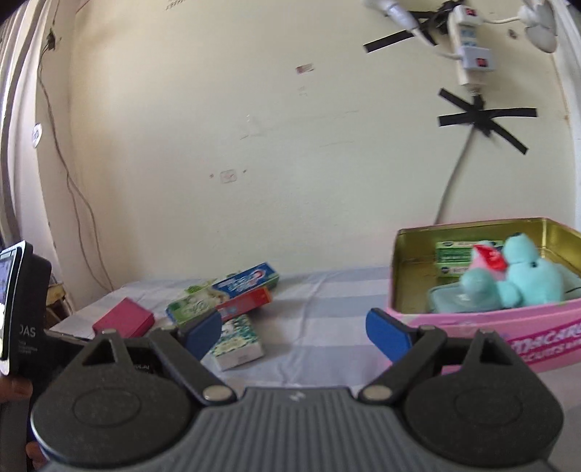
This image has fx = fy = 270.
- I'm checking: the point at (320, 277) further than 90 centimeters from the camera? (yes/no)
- No
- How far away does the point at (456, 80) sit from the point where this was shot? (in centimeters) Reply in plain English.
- The depth is 34.8 centimeters.
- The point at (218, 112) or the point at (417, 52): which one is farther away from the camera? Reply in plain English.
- The point at (218, 112) is further.
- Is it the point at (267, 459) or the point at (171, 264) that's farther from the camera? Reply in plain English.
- The point at (171, 264) sits farther back.
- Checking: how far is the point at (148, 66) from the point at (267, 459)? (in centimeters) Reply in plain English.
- I get 74.6 centimeters.
